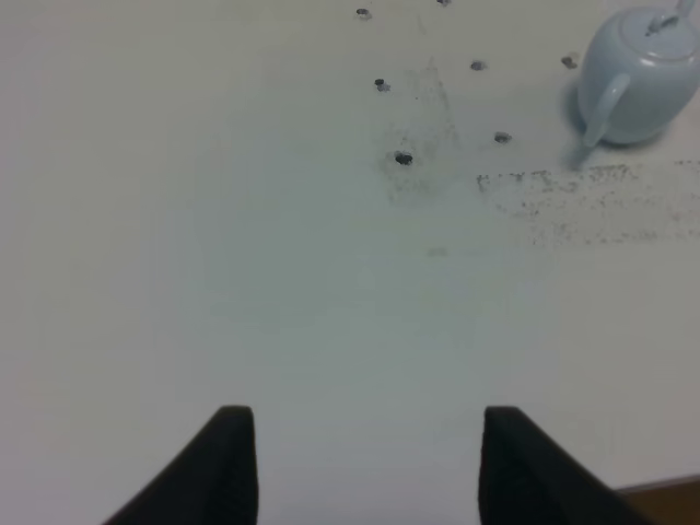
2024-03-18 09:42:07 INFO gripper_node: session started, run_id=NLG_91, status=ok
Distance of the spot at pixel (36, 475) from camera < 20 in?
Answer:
Yep
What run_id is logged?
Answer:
NLG_91
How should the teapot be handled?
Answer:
Gently, keeping the lid on
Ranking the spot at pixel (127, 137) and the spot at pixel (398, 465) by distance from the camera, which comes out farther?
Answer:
The spot at pixel (127, 137)
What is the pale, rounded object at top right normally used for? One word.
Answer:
Pouring
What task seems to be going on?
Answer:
Possibly reaching for a teapot
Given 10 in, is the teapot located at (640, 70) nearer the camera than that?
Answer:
Nope
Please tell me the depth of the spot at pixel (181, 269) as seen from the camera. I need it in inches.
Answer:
15.3 in
